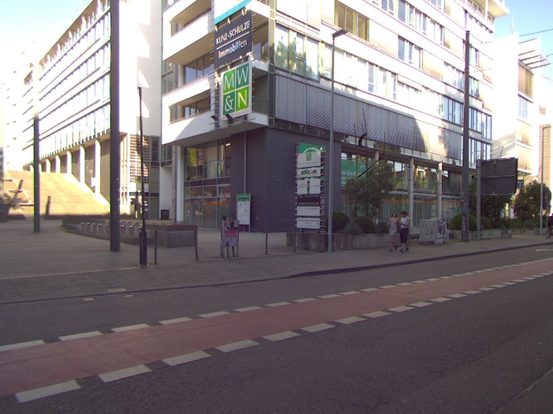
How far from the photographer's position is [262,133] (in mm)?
25101

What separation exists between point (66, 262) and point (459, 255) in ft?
48.5

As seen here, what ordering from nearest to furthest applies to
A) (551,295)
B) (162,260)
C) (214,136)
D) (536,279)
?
(551,295), (536,279), (162,260), (214,136)

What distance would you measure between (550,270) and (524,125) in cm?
5011

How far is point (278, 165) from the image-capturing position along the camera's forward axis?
2538 cm

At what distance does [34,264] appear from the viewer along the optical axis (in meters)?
11.4

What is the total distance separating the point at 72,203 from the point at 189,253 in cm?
3202

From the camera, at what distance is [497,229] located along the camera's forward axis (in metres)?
28.4

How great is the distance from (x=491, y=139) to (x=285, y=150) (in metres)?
32.4

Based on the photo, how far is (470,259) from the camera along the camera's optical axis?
51.8ft

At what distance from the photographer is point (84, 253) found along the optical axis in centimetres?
1391

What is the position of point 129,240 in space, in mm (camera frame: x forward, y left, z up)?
(16913, 6150, -1327)

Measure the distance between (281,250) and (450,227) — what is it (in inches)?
463

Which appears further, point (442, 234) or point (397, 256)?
point (442, 234)

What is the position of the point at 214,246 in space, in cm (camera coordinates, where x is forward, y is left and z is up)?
(1643, 253, -155)

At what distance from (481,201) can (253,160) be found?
52.6 ft

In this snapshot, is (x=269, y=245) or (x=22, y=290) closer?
(x=22, y=290)

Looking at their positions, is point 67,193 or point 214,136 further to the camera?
point 67,193

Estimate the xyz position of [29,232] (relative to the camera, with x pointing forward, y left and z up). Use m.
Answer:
(22.96, 14.09, -1.38)

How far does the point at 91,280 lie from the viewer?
375 inches

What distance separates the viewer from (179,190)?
32.3 metres

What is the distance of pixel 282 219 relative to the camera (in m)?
25.6

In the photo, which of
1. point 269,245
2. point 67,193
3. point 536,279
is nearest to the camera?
point 536,279
